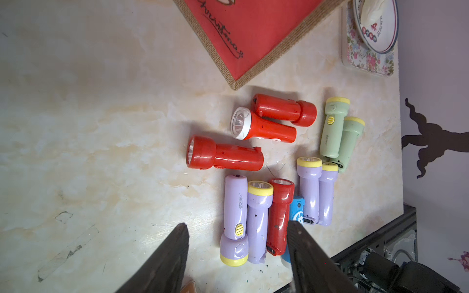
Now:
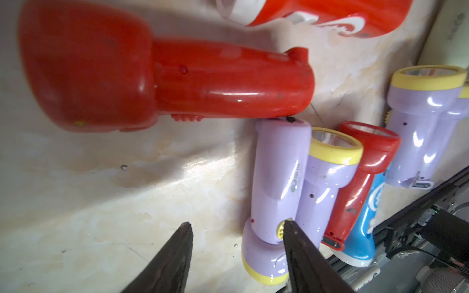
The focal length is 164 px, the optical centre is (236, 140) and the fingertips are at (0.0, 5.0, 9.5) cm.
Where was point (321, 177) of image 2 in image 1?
[257, 203]
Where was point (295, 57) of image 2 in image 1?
[256, 150]
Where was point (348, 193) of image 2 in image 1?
[278, 217]
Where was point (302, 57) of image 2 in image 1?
[258, 150]
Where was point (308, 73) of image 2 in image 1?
[261, 155]
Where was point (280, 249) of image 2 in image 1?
[238, 241]
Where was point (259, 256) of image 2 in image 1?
[227, 247]
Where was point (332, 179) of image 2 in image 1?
[262, 204]
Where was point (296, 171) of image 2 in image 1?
[240, 198]
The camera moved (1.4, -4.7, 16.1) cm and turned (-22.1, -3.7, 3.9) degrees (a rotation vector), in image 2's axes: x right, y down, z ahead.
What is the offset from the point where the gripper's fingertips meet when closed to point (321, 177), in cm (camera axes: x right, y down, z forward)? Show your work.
Match in image 1: (257, 203)
Lens distortion: small, but non-square pixels can throw off triangulation
Depth by eye ≈ 11.9 cm
Right of the camera ≈ 6.2 cm
Down from the camera ≈ 2.5 cm
From the fingertips = (right, down, depth) - fingertips = (6.2, 2.5, 11.9) - (0.0, 5.0, 9.5) = (6.2, -2.5, 2.4) cm
Between the fingers? no
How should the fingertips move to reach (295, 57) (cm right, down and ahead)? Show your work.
Match in image 1: (256, 150)
Lens distortion: small
With the camera's turn undone = (256, 150) rotated by (22.1, 3.7, -3.9) degrees = (267, 83)
Parallax in x = 267 - 295 = -28 px
Pixels from centre = 267 - 236 = 31 px
Depth = (focal length * move right - pixels from centre * move ahead) / parallax = (164 * 1.4 - 31 * 16.1) / (-28) = (229.6 - 499.1) / (-28) = -269.5 / (-28) = 9.6 cm
Right of the camera ≈ 3.5 cm
Down from the camera ≈ -4.5 cm
From the fingertips = (right, down, depth) - fingertips = (3.5, -4.5, 9.6) - (0.0, 5.0, 9.5) = (3.5, -9.5, 0.1) cm
Between the fingers? no
